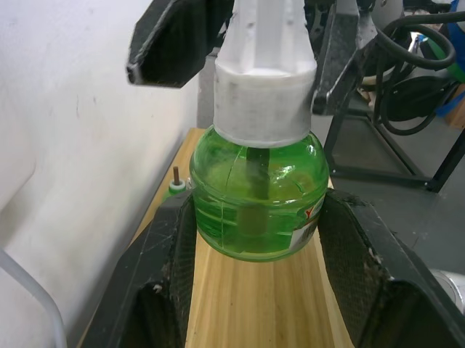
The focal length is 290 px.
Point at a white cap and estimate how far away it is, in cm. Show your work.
Pixel: (265, 61)
Endpoints: (215, 72), (313, 74)
Apparent size = √((313 − 215)² + (74 − 72)²) = 98 px
Physical size ≈ 2.2 cm
Distance = focal length × physical size / apparent size = 290 × 2.2 / 98 = 6.5 cm
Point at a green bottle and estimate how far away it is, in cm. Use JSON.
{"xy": [259, 197], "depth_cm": 7.6}
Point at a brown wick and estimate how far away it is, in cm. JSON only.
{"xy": [175, 168], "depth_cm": 38.1}
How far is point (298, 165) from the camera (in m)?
0.076
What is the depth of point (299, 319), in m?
0.283
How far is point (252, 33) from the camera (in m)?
0.061
